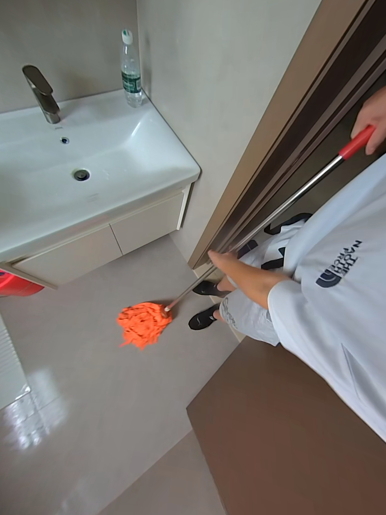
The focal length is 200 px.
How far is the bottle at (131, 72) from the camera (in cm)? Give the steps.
Opposite edges: (126, 29), (134, 107)
True span ≈ 28.4 cm
Span in pixels = √((134 - 126)² + (107 - 29)²) = 78 px
Distance from the camera = focal length × true span / span in pixels = 200 × 28.4 / 78 = 72.8 cm
